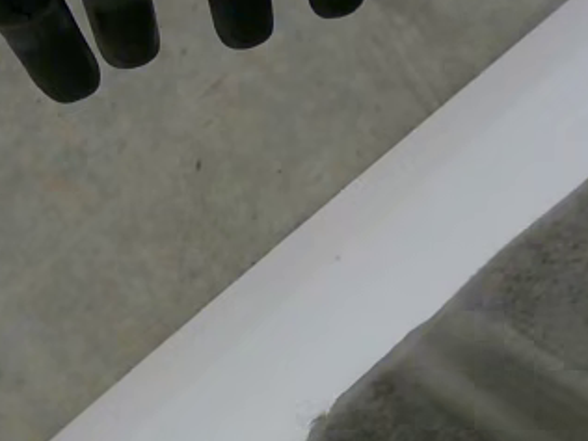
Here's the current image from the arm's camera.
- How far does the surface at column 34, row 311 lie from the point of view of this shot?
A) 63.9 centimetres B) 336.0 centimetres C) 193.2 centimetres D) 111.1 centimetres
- A) 63.9 centimetres
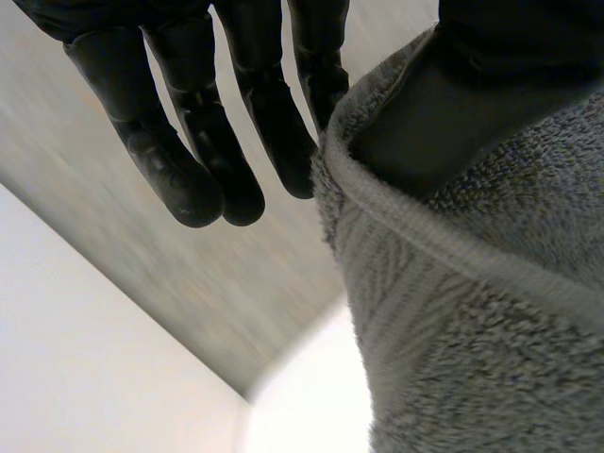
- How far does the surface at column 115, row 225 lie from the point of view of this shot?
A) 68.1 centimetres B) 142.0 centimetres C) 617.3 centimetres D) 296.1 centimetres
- A) 68.1 centimetres
